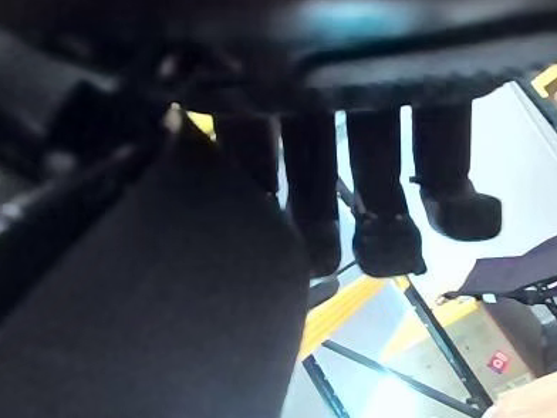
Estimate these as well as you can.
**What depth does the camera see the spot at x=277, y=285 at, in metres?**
approx. 0.069 m

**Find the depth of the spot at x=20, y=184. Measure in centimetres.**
approx. 5.0 cm

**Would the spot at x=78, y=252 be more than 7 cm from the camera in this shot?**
no

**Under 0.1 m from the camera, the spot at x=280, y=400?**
yes

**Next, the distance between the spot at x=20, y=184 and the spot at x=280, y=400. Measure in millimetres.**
approx. 52 mm

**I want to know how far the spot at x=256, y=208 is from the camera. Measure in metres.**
approx. 0.070 m

